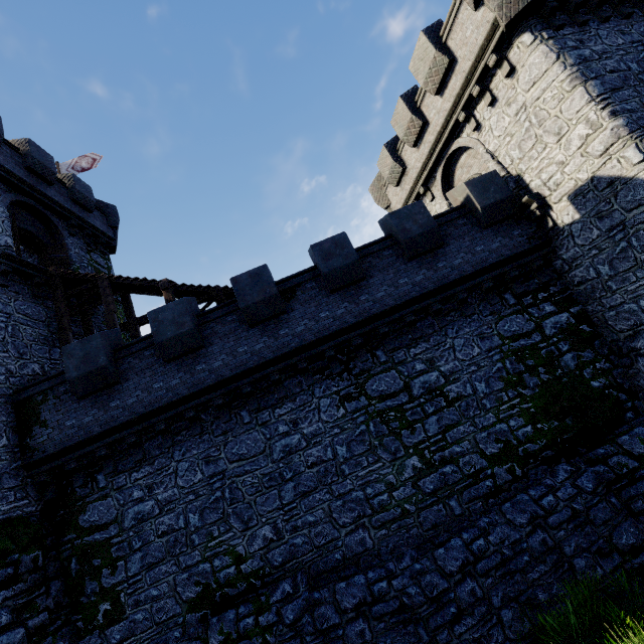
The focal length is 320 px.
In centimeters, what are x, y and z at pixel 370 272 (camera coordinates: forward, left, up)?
(1139, -173, 176)

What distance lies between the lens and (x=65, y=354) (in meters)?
10.6

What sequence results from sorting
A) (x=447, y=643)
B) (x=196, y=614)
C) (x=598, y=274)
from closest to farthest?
(x=447, y=643)
(x=196, y=614)
(x=598, y=274)

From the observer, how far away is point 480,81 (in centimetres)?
1156

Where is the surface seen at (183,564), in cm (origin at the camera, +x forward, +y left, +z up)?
(962, 414, -723)

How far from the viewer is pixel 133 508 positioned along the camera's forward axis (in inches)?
399

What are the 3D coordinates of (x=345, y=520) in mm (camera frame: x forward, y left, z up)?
(9703, -713, -5989)

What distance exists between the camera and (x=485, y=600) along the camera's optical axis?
27.3 feet

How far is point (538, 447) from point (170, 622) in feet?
39.5

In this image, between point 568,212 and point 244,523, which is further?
point 568,212

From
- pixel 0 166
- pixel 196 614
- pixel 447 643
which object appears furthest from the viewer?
pixel 0 166

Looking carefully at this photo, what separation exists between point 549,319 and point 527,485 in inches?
214

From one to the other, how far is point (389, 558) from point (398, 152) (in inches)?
685

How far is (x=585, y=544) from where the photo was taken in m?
8.55

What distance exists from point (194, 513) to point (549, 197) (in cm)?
1550

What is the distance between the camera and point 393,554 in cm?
939

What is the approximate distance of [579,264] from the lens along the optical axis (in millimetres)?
10766

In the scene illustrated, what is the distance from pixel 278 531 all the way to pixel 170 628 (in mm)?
3888

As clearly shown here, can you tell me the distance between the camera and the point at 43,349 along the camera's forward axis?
12.8 meters

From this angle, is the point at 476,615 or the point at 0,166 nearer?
the point at 476,615

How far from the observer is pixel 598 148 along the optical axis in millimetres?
9180

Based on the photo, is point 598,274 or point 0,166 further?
point 0,166

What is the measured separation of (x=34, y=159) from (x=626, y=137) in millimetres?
23508
